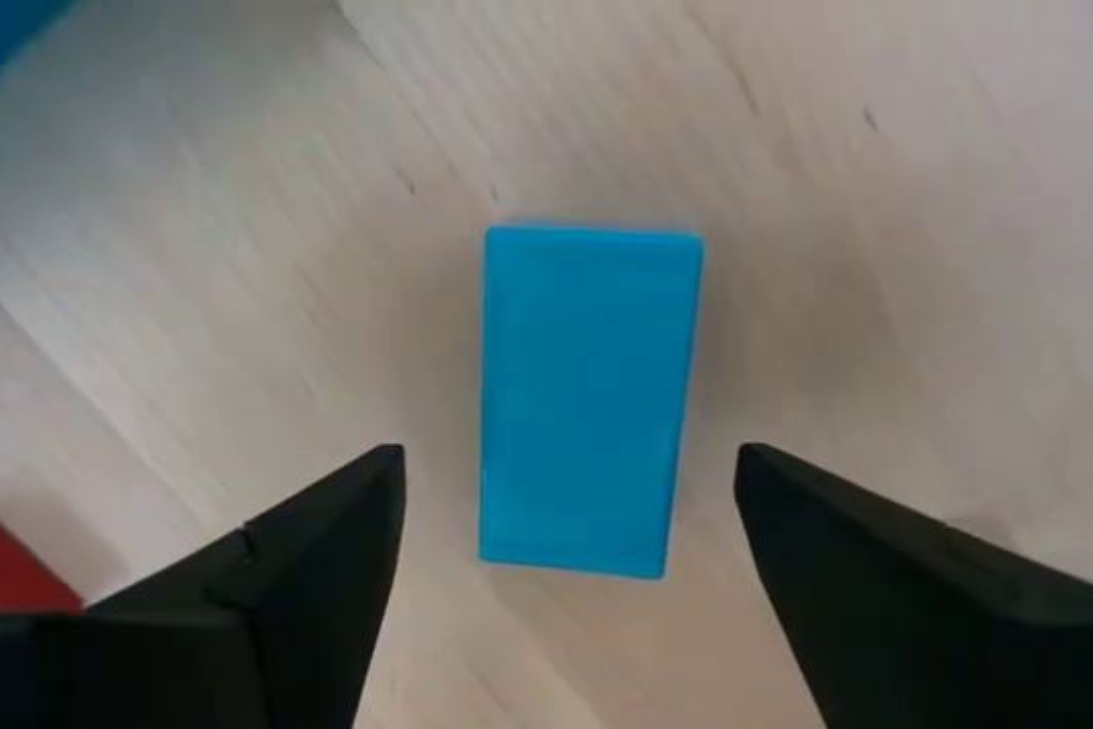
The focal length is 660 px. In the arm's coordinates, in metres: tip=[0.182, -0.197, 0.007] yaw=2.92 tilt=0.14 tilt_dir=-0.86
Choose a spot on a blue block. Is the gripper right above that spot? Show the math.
Blue block: pixel (587, 395)
Going straight down, the gripper lands at: (583, 470)
Offset right in the picture ≈ 0.000 m
Offset up in the picture ≈ 0.012 m
Picture right, in the arm's axes = (cos(yaw), sin(yaw)) = (cos(2.92), sin(2.92)) = (-0.976, 0.220)
Picture up, in the arm's axes = (-sin(yaw), cos(yaw)) = (-0.220, -0.976)
Move = offset right * picture right + offset up * picture up = 0.000 * (-0.976, 0.220) + 0.012 * (-0.220, -0.976) = (-0.003, -0.012) m
Target = tip + move = (0.182, -0.197) + (-0.003, -0.012) = (0.179, -0.209) m
Distance to move = sqrt((-0.003)^2 + (-0.012)^2) = 0.012 m
Lined up (within 0.02 m)? 0.012 < 0.02, so yes
